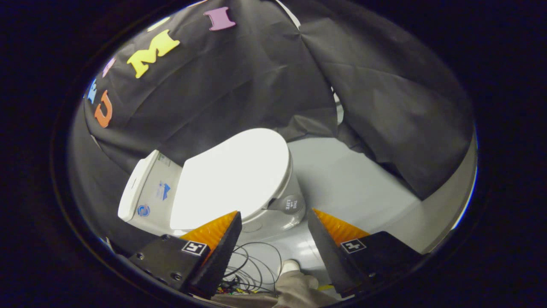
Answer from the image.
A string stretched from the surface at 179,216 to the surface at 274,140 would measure 40.7 cm.
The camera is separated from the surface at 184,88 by 63.6 cm.
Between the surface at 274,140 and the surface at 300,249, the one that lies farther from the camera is the surface at 300,249.
